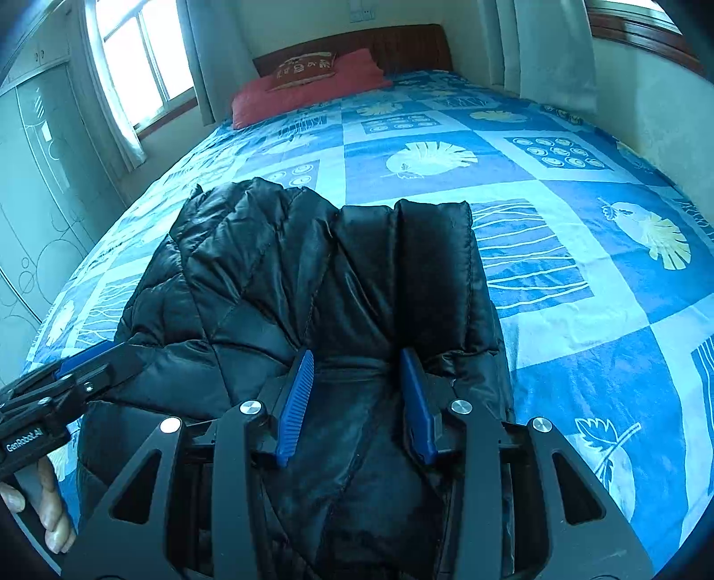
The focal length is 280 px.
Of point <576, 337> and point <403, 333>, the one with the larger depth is point <576, 337>.
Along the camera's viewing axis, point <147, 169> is 62.5 inches out.
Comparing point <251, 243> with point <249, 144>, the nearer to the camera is point <251, 243>.
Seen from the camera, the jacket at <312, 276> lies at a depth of 4.9 inches.
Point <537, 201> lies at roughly 9.6 inches from the camera.
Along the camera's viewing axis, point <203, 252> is 4.9 inches out.
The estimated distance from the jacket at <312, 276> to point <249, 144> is 31.5 inches.
